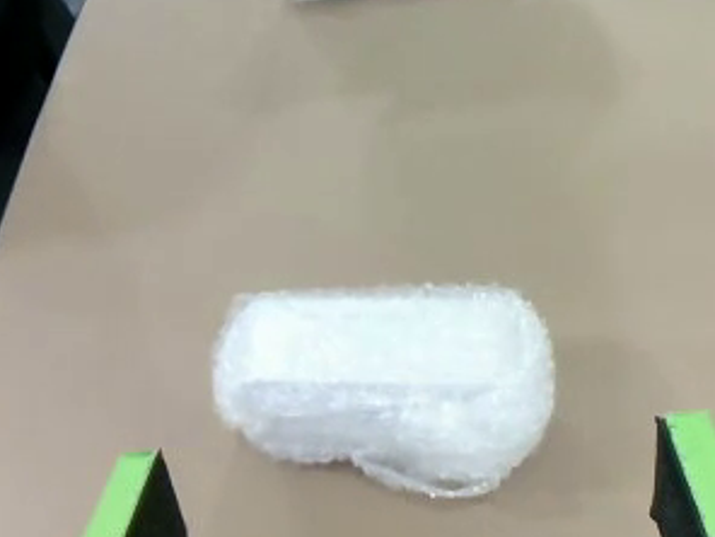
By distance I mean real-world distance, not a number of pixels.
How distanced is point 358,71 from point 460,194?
0.110 metres

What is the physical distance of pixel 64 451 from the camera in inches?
18.82

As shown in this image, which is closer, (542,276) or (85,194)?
(542,276)

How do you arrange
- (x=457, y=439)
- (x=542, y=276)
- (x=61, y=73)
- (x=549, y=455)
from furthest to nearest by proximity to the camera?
(x=61, y=73), (x=542, y=276), (x=549, y=455), (x=457, y=439)

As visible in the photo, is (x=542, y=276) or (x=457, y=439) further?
(x=542, y=276)

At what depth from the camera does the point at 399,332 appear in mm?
392

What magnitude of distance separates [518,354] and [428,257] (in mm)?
126

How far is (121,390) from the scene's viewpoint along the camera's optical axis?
488 mm

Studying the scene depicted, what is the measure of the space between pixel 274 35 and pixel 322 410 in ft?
0.948

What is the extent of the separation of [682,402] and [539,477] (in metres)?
0.086

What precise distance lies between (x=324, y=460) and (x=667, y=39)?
340 millimetres

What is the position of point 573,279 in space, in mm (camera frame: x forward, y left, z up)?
(477, -119, -7)

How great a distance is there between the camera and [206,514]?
45.5cm

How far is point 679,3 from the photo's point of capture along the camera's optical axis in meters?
0.539

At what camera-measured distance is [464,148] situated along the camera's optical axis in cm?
51.8

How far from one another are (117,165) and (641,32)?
34.9 centimetres

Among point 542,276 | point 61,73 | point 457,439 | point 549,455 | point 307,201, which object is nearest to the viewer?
point 457,439

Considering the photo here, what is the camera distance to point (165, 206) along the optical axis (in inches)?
20.91

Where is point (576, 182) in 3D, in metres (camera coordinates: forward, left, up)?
(0.499, -0.127, 0.049)

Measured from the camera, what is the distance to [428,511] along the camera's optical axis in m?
0.439

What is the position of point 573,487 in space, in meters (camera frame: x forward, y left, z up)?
(0.433, -0.109, -0.113)

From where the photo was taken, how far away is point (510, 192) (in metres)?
0.502

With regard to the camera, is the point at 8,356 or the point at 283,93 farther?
the point at 283,93
